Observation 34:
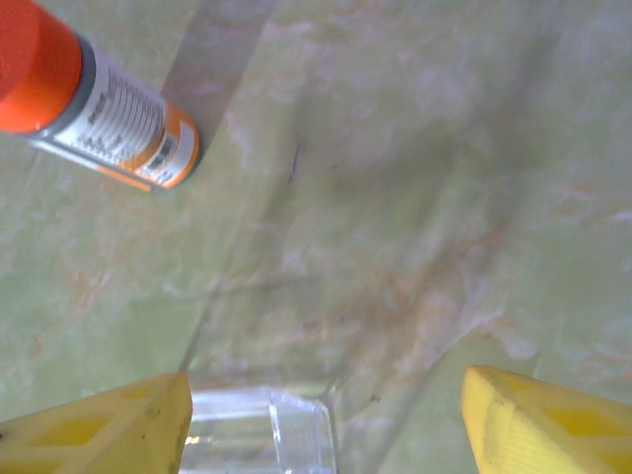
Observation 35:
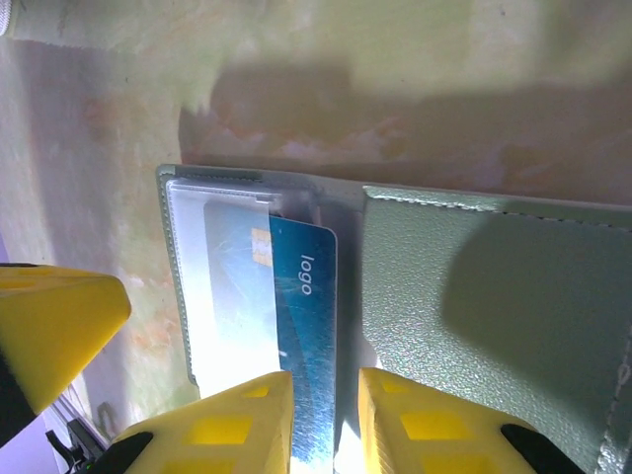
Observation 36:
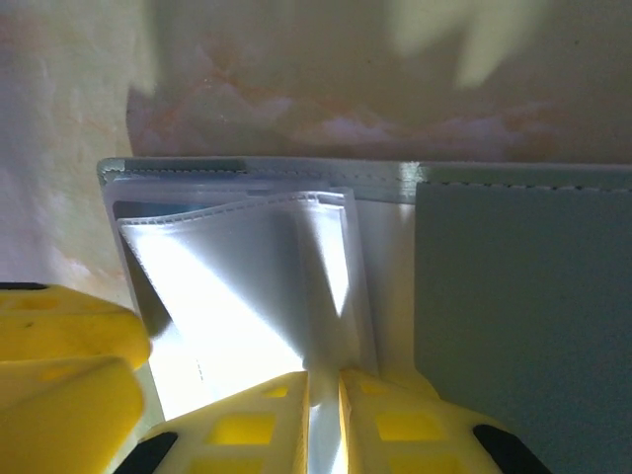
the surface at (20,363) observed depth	3.0 inches
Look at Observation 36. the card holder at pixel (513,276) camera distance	2.5 inches
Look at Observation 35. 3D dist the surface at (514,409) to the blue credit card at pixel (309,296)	2.2 inches
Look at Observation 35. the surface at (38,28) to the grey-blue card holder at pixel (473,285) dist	11.2 inches
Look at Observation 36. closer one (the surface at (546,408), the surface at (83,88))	the surface at (546,408)
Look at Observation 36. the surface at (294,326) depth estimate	3.7 inches
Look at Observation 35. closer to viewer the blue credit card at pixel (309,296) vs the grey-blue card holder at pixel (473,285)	the grey-blue card holder
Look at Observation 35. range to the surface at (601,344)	2.7 inches
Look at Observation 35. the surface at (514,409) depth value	3.2 inches
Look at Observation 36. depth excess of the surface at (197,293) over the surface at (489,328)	1.2 inches
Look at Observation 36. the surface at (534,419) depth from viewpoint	2.8 inches
